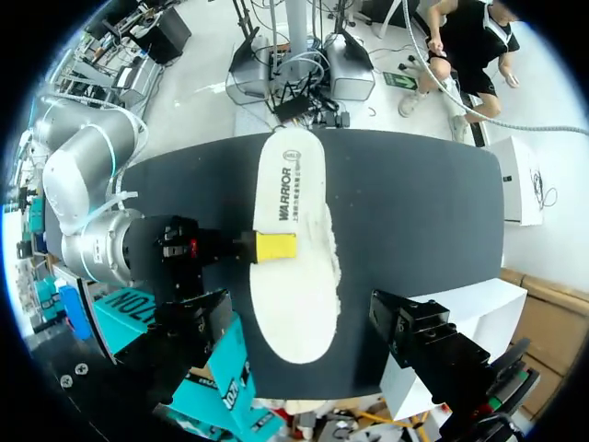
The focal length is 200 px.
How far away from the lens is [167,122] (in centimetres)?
108.9

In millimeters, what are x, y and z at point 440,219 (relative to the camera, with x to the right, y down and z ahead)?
(307, -16, 348)

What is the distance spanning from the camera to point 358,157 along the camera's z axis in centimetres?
34.8

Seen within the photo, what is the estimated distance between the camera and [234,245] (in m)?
0.16

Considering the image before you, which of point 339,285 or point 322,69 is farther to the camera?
point 322,69

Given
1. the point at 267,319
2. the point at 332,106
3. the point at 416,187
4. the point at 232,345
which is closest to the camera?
the point at 267,319

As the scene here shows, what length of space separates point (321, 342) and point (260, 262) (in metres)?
0.10

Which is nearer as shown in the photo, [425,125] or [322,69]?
[322,69]

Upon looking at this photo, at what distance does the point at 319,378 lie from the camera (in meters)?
0.38

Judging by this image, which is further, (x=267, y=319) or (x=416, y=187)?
(x=416, y=187)

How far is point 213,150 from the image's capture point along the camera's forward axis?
0.36 meters

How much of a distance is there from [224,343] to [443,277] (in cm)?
48.2

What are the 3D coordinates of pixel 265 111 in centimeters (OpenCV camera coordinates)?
(-20.4, -66.9, 97.9)

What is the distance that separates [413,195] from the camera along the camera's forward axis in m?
0.35

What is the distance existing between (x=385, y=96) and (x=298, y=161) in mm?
1353

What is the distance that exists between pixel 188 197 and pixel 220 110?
3.491ft

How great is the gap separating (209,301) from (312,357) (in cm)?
14.9

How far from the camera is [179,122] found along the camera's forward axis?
108.6cm

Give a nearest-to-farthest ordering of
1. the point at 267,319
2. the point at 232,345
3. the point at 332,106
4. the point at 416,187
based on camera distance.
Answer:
1. the point at 267,319
2. the point at 232,345
3. the point at 416,187
4. the point at 332,106

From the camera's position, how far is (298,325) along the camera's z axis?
17.7 cm

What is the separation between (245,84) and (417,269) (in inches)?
42.02

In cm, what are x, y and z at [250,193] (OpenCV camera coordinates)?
(-9.5, -6.3, 36.1)

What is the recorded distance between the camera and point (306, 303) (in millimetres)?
179
